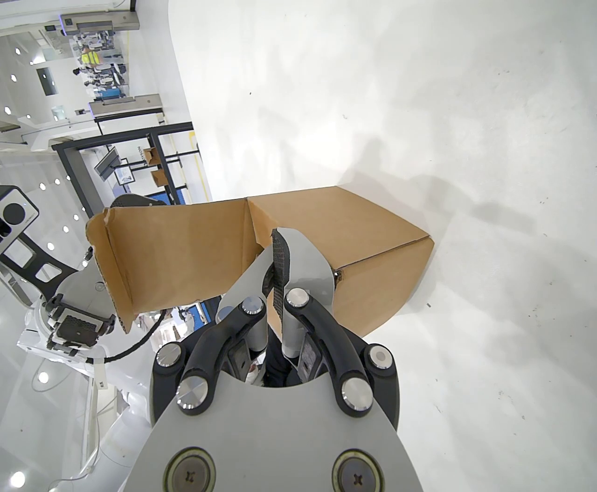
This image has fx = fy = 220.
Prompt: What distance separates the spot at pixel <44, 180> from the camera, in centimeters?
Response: 422.3cm

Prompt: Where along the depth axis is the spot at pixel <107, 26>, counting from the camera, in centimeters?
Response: 283.3cm

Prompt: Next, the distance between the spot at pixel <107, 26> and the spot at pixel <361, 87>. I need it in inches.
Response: 184.1in

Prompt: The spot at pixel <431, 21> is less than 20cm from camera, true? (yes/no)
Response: yes

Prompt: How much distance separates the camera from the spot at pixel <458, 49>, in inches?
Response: 3.2in

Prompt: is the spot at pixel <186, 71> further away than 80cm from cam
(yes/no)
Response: no

